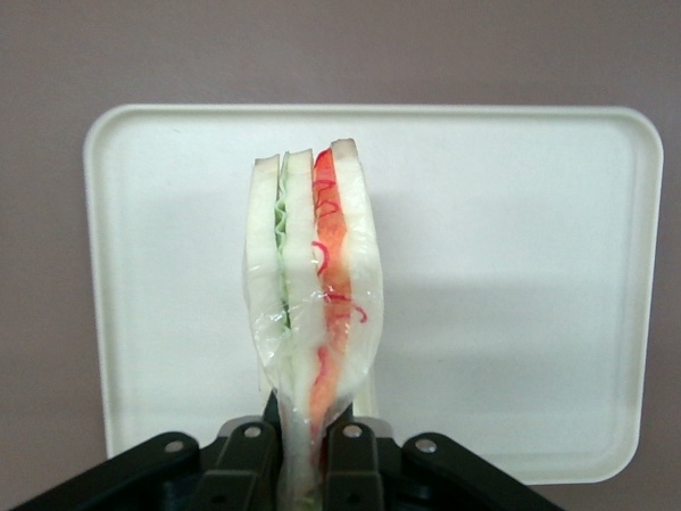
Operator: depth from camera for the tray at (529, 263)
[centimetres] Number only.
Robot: 30.7
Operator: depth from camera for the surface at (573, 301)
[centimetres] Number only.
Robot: 31.1
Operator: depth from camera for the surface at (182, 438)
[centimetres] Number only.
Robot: 11.3
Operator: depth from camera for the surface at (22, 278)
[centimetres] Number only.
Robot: 30.3
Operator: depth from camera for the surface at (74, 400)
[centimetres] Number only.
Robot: 31.4
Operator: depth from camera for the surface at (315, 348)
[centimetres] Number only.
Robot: 14.2
